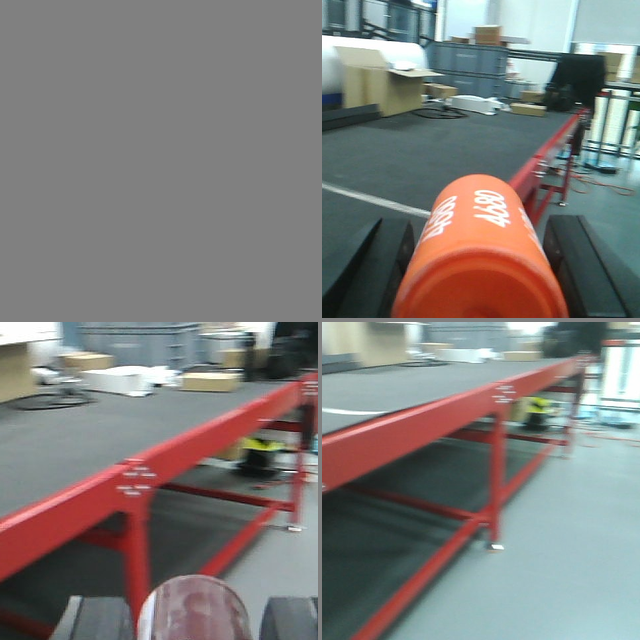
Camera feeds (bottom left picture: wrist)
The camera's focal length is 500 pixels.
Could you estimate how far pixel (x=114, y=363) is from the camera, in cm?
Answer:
Maybe 242.3cm.
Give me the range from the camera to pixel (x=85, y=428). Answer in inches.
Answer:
Looks like 60.5in.
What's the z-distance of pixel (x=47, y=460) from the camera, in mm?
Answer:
Approximately 1291mm.
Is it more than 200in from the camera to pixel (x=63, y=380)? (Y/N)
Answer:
N
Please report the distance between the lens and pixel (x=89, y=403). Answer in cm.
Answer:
Estimated at 184.0cm.
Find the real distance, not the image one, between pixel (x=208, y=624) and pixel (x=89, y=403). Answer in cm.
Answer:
Looks like 177.4cm.
